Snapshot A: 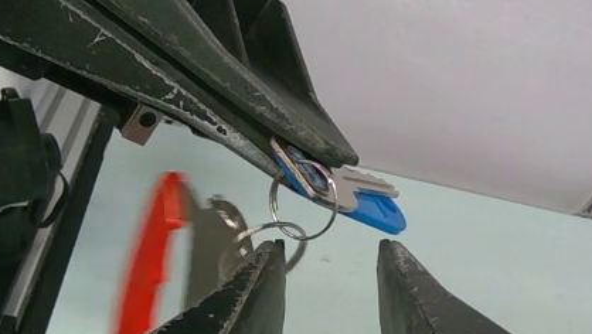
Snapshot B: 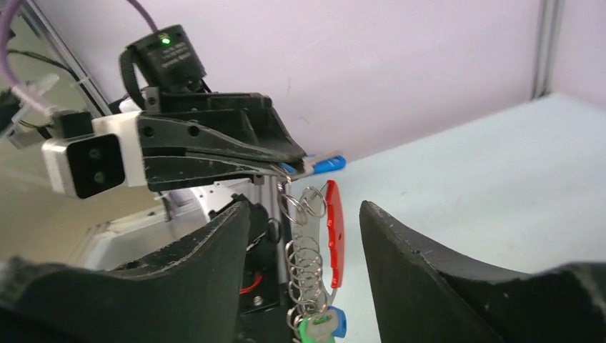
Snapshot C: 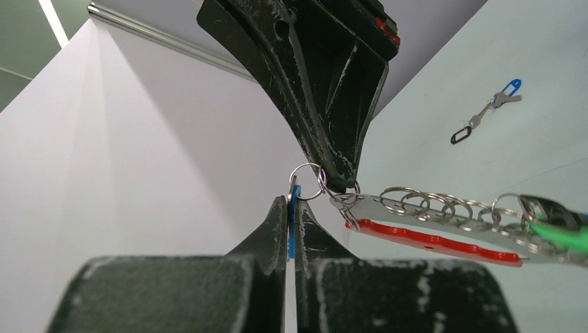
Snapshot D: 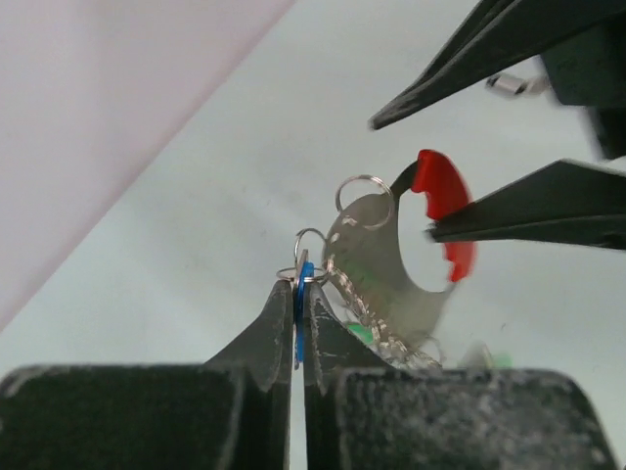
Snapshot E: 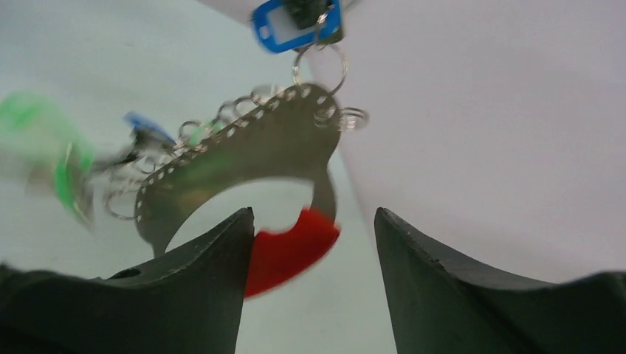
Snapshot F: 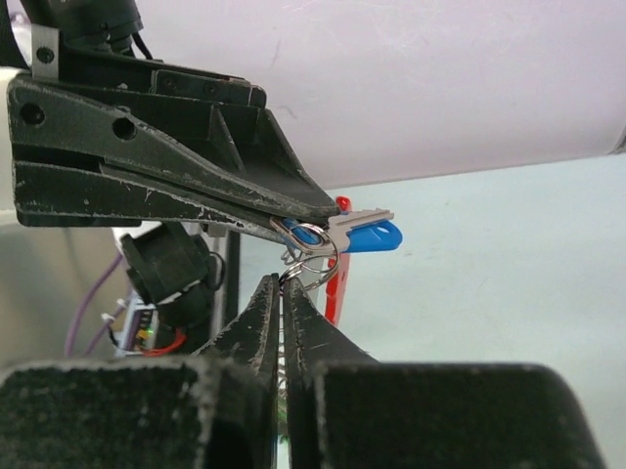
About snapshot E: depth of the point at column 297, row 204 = 56.7 cm
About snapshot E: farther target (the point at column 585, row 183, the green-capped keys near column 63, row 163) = the point at column 585, row 183
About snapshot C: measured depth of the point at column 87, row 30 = 84.3 cm
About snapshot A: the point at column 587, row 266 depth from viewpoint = 74.6 cm
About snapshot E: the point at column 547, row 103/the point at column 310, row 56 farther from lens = the point at column 310, row 56
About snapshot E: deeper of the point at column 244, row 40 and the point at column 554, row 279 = the point at column 244, row 40
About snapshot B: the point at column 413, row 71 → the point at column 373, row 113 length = 13.6 cm
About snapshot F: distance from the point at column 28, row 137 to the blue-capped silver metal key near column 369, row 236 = 12.5 cm
